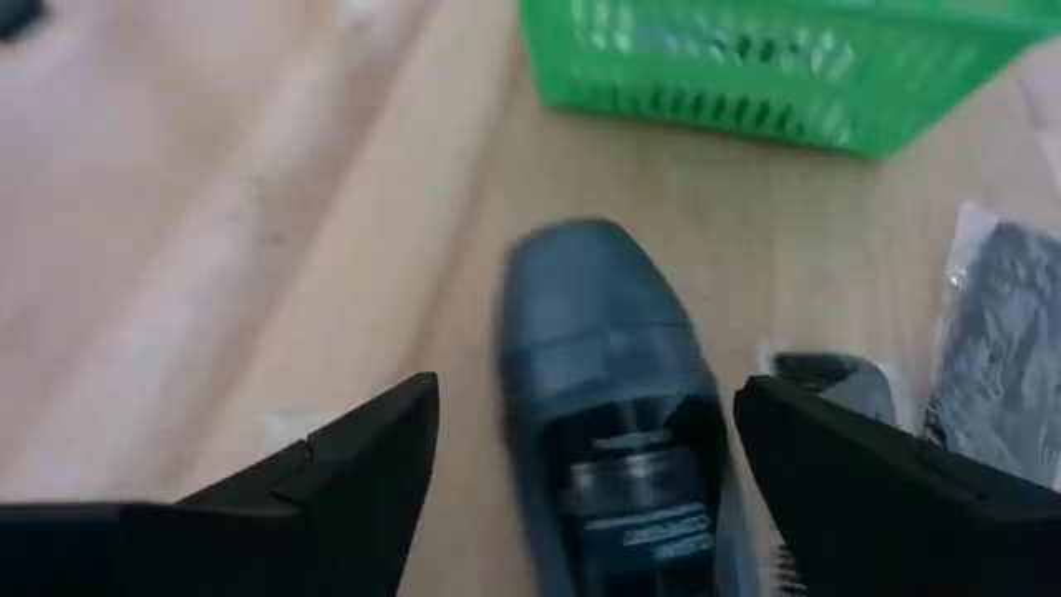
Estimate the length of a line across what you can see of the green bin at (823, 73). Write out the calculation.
True span ~ 13.1 cm
Opposite edges: (536, 78), (988, 78)
Span in pixels = 988 - 536 = 452 px
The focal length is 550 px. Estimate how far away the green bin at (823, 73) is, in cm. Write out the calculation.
Distance = focal length * true span / span in pixels = 550 * 13.1 / 452 = 15.9 cm
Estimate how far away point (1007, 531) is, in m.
0.053
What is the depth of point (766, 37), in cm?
15.4
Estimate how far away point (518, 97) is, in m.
0.204
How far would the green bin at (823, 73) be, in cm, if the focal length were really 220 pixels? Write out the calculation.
Distance = focal length * true span / span in pixels = 220 * 13.1 / 452 = 6.4 cm
